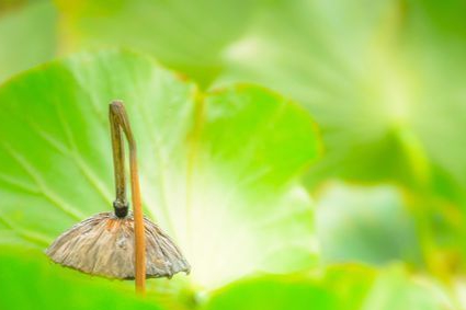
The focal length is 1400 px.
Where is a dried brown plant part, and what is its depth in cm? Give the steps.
Location: (121, 226)
Edge pixels: (116, 101), (123, 278)
Size in the image = √((123 − 116)² + (278 − 101)²) = 177 px
Real size ≈ 11.9 cm
Distance = focal length × real size / size in the image = 1400 × 11.9 / 177 = 94.1 cm
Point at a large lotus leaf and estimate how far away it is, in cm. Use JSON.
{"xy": [69, 167], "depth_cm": 99.9}
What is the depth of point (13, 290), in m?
0.860
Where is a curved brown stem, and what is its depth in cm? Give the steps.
Location: (120, 186)
Edge pixels: (115, 101), (144, 291)
Size in the image = √((144 − 115)² + (291 − 101)²) = 192 px
Real size ≈ 12.6 cm
Distance = focal length × real size / size in the image = 1400 × 12.6 / 192 = 91.9 cm
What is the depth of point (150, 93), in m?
1.011
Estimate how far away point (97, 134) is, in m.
1.001
